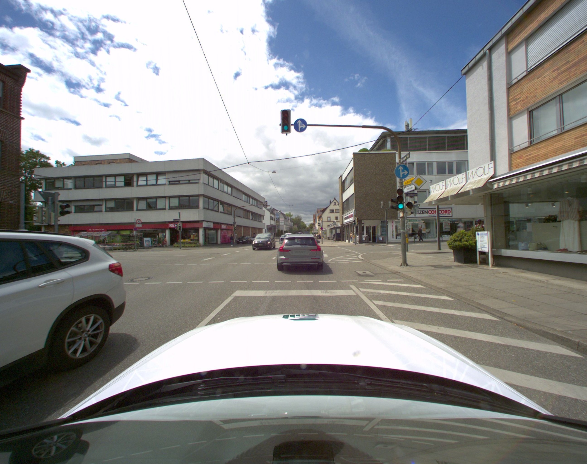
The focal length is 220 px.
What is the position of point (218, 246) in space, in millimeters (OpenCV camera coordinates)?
(-10852, 2181, 30245)

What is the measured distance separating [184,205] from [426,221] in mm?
36042

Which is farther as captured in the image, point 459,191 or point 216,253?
point 216,253

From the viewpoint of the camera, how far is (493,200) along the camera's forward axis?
7938mm

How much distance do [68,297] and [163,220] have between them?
33.5 metres

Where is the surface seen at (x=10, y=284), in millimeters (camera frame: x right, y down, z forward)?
(-2631, 487, 2015)

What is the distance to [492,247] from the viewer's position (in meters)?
8.00

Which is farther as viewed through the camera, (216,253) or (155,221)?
(155,221)

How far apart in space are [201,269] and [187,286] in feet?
10.9

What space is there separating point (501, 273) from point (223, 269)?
9.69m

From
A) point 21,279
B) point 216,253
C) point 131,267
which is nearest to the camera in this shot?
point 21,279

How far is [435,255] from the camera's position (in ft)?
35.9

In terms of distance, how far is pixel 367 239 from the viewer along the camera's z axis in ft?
91.9

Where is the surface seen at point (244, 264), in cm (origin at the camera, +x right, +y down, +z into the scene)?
(-266, 165, 1095)

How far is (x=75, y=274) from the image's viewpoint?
2.58m

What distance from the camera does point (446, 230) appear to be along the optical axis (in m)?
32.7

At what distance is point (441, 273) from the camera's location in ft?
23.2

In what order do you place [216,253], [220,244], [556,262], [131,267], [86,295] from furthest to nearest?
[220,244]
[216,253]
[556,262]
[131,267]
[86,295]

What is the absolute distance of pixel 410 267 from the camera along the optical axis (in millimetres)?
8389

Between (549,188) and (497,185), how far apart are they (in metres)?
2.27

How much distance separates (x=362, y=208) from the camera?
1031 inches

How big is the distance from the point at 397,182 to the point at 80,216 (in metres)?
45.4

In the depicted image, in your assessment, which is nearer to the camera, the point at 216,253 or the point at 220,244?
the point at 216,253
